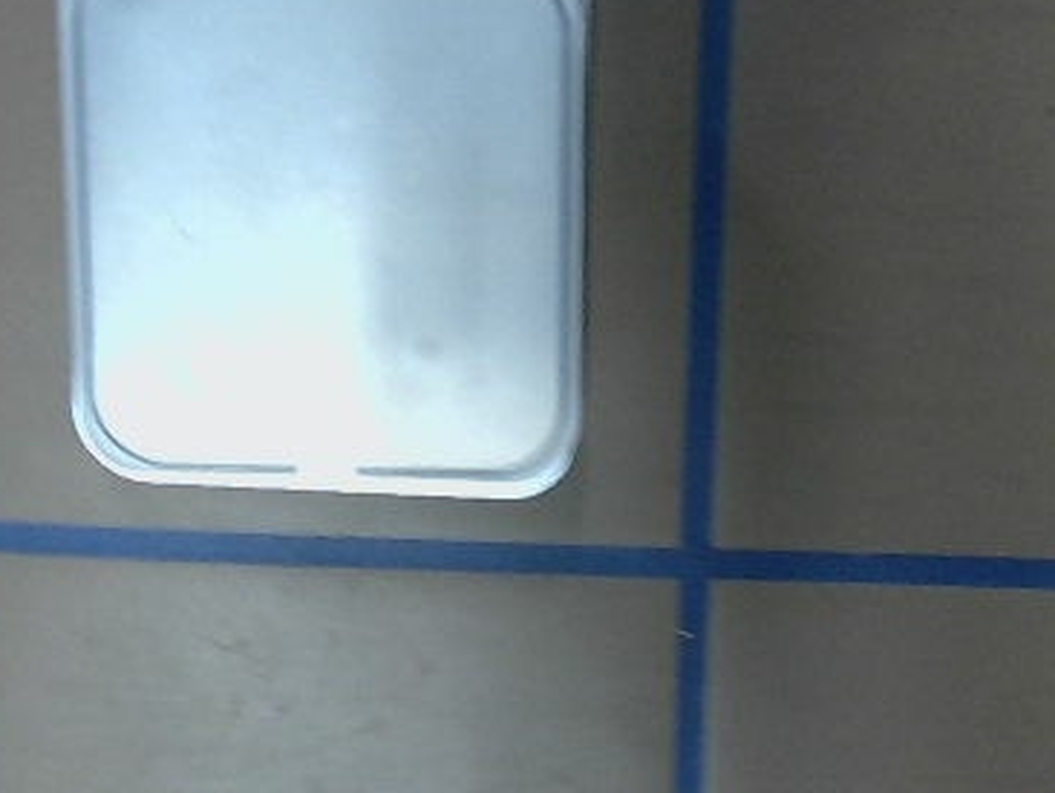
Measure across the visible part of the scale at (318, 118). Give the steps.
Real size ≈ 14.4 cm
Endpoints: (67, 112), (583, 126)
Size in the image = √((583 − 67)² + (126 − 112)²) = 516 px
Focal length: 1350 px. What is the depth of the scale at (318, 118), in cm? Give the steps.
Depth = focal length × real size ÷ size in the image = 1350 × 14.4 ÷ 516 = 37.7 cm
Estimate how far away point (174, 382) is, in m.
0.39
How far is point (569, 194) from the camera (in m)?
0.38
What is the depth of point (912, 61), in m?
0.41
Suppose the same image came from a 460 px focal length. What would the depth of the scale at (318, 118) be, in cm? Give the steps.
Depth = focal length × real size ÷ size in the image = 460 × 14.4 ÷ 516 = 12.8 cm
